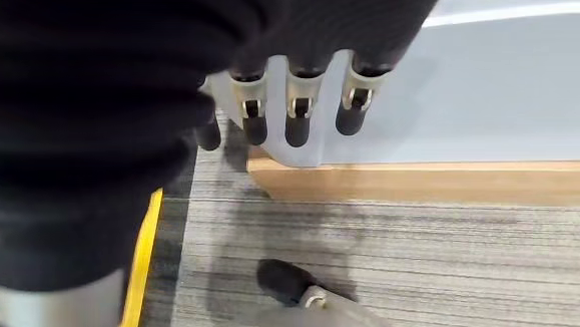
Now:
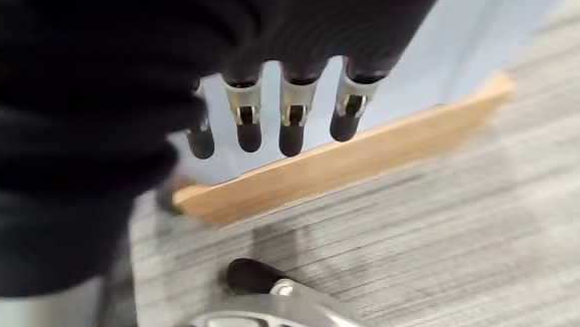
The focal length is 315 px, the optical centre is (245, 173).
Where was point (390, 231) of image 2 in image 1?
[456, 268]
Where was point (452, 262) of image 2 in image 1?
[513, 325]
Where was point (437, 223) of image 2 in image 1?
[514, 279]
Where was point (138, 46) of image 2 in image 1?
on the gripper
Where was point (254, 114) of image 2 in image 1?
moved
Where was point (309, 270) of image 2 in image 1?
[352, 273]
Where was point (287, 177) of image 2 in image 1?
[363, 180]
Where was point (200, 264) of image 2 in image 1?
[246, 228]
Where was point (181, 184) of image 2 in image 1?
[257, 154]
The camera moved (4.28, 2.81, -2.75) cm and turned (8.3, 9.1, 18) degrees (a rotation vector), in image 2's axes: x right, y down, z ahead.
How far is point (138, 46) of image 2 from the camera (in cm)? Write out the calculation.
Same point in image 1: it moves with the camera, so can't triangulate
Depth by eye ≈ 5.3 cm
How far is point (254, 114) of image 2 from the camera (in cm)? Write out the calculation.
Same point in image 1: it moved, so can't triangulate
Depth by eye ≈ 19.5 cm
